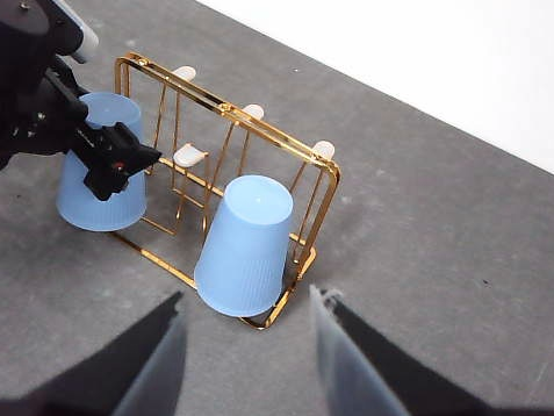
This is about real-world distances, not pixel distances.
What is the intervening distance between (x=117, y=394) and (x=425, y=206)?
633 millimetres

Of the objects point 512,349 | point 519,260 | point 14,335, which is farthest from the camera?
point 519,260

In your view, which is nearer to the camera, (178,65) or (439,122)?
(178,65)

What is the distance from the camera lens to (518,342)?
1.842 feet

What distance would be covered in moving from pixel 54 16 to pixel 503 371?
51.2 centimetres

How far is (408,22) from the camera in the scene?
765 mm

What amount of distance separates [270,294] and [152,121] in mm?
319

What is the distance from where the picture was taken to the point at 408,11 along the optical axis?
755 mm

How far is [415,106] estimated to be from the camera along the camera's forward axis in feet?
2.733

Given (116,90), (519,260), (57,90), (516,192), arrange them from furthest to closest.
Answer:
(516,192) > (519,260) > (116,90) > (57,90)

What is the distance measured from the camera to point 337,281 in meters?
0.561

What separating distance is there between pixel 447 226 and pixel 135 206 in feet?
1.275

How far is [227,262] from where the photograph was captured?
422 millimetres

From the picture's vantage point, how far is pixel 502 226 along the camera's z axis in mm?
681

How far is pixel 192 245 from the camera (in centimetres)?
54.8

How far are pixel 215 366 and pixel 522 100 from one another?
0.574 metres

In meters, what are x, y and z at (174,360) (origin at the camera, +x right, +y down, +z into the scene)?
(-0.022, 0.032, 0.110)

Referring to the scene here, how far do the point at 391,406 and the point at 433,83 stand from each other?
0.780 meters

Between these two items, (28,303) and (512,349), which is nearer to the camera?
(28,303)

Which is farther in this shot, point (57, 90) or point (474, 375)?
point (474, 375)

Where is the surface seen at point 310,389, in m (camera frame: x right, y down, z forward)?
(0.030, 0.163, 0.473)

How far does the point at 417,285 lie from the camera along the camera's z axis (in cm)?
58.4

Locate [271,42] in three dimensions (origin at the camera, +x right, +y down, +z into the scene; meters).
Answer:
(-0.010, -0.275, 0.866)
